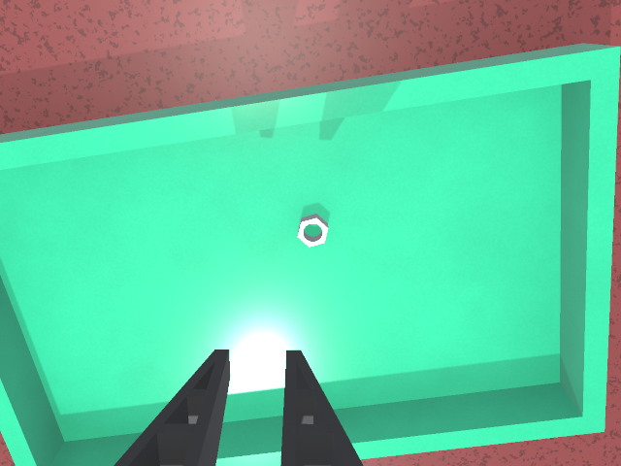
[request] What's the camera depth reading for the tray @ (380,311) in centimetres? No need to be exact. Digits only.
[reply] 21
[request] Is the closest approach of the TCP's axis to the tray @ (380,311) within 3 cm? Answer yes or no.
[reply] no
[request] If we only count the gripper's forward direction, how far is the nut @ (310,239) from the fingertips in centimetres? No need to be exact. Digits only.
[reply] 6
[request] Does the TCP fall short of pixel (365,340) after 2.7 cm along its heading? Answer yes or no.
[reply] yes
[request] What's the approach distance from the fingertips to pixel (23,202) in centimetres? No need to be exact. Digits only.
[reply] 6
